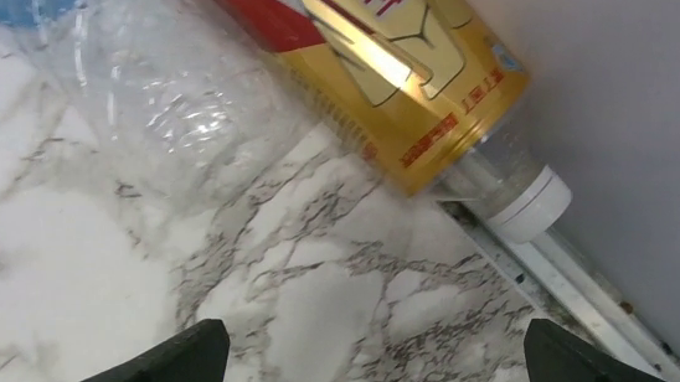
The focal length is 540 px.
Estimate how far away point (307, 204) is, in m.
0.226
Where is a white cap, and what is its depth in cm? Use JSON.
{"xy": [537, 207], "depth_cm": 20.1}
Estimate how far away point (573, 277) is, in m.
0.254
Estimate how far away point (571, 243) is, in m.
0.259
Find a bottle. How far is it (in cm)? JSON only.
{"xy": [387, 50], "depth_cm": 17.7}
